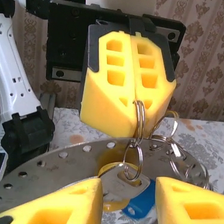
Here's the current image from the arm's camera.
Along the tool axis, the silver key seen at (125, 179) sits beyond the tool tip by 0.7 inches.
